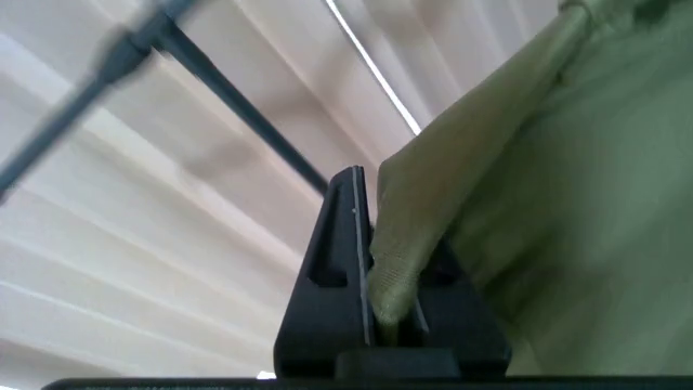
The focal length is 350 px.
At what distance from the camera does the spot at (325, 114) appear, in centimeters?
58.5
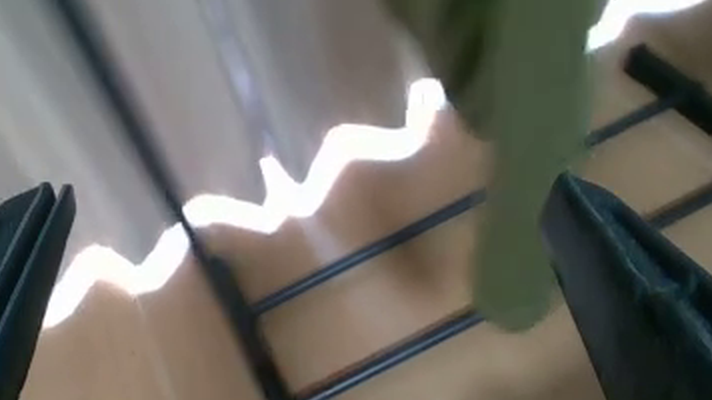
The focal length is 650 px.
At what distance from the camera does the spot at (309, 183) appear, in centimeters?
99.6
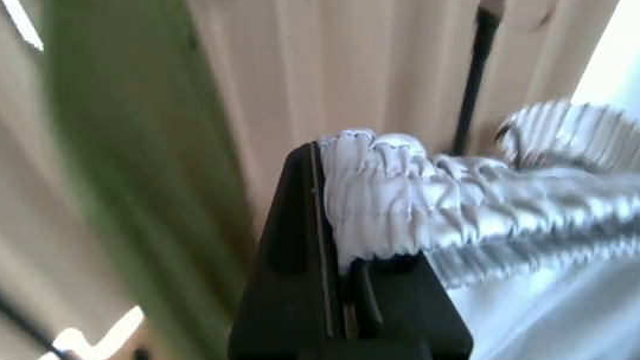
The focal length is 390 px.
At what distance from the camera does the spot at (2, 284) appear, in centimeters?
66.8
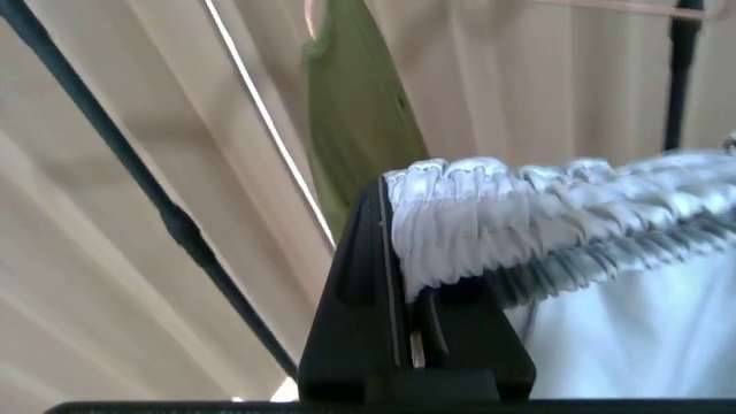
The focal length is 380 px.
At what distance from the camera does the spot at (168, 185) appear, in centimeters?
64.9
